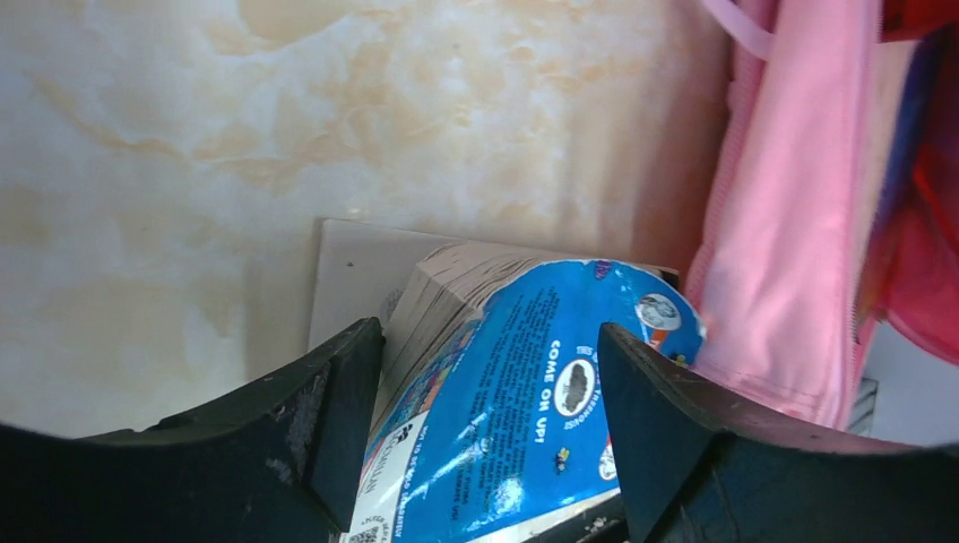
Can you tell me the distance from the gripper's fingers to the blue book at (532, 386)? Roughly is fine.
78 millimetres
